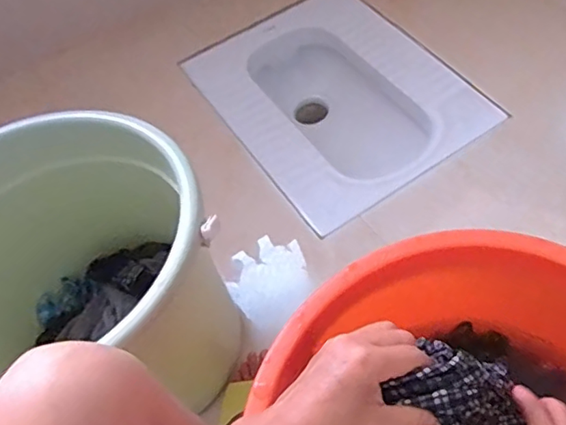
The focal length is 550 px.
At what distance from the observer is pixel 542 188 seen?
889 millimetres

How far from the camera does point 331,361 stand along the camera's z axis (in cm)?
31.9

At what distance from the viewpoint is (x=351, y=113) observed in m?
1.327

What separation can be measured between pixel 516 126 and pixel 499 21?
36.5cm

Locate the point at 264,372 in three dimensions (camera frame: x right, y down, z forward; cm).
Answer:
(-1.1, 13.3, 45.3)

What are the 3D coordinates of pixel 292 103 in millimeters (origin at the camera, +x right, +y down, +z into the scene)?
(38, -254, 1360)

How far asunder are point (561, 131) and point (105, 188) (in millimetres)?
786

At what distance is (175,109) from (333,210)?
437 millimetres

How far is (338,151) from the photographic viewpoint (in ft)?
4.315

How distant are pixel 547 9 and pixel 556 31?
0.051m

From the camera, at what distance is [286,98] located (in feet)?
4.442

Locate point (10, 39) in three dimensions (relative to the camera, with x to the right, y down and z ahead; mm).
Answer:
(-555, -357, 1352)

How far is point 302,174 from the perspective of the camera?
3.382 ft

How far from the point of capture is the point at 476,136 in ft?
3.267

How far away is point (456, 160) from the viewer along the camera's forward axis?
3.183 feet

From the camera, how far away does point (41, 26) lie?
136.8 centimetres
